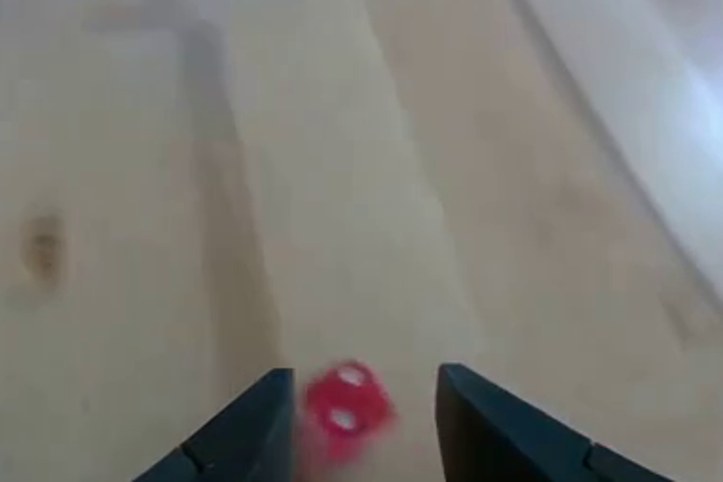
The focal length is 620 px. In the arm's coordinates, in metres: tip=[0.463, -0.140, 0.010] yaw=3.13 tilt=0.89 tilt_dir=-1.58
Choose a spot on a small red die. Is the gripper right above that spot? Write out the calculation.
Small red die: pixel (346, 410)
Where the gripper would land: (373, 424)
Error right in the picture ≈ -0.005 m
Error up in the picture ≈ 0.002 m
Picture right, in the arm's axes = (cos(yaw), sin(yaw)) = (cos(3.13), sin(3.13)) = (-1.000, 0.012)
Picture up, in the arm's axes = (-sin(yaw), cos(yaw)) = (-0.012, -1.000)
Move = error right · picture right + error up · picture up = -0.005 · (-1.000, 0.012) + 0.002 · (-0.012, -1.000) = (0.005, -0.002) m
New position = tip + move = (0.463, -0.140) + (0.005, -0.002) = (0.468, -0.142) m
Distance to move = √(0.005² + (-0.002)²) = 0.005 m
Lined up (within 0.02 m)? 0.005 < 0.02, so yes
